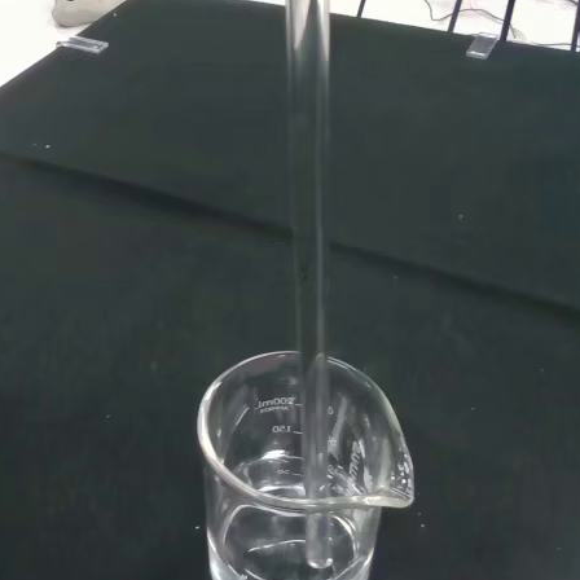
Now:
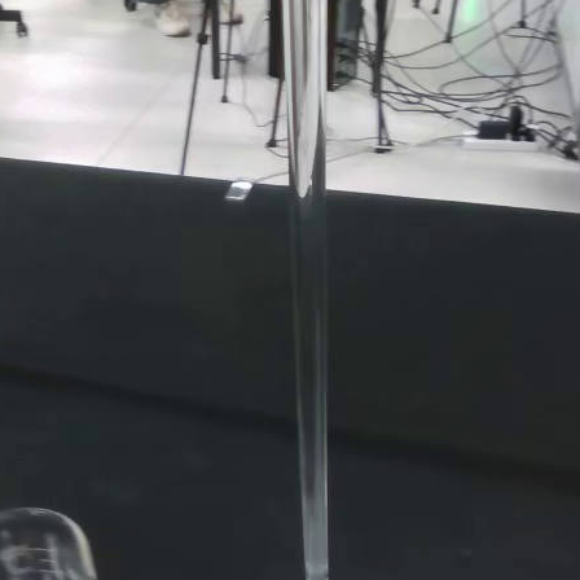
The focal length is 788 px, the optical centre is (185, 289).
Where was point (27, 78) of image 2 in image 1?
out of view
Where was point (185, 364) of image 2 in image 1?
[431, 230]
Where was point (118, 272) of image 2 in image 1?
[341, 121]
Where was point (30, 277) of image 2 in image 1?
[237, 118]
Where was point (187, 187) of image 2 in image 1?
[418, 36]
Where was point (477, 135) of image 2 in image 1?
out of view
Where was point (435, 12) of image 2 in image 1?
out of view
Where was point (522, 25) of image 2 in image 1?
out of view
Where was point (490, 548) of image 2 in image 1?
out of view
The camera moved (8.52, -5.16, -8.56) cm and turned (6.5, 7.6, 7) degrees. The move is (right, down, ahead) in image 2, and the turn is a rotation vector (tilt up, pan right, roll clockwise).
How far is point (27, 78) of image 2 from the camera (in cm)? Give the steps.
Match in image 1: out of view, so can't triangulate
Depth by eye ≈ 317.3 cm
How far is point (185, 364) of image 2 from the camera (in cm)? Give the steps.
Match in image 1: (431, 230)
Lens distortion: small
With the camera's turn undone = (431, 230) rotated by (-6.5, -7.6, -7) degrees = (316, 298)
Disparity in x = 316 − 185 = 131 px
Pixels from centre = 316 − 185 = 131 px
Depth = (focal length × move right − pixels from centre × move ahead) ÷ disparity = (788 × 8.52 − 131 × (-8.56)) ÷ 131 = (6713.76 − (-1121.36)) ÷ 131 = 7835.12 ÷ 131 = 59.8 cm
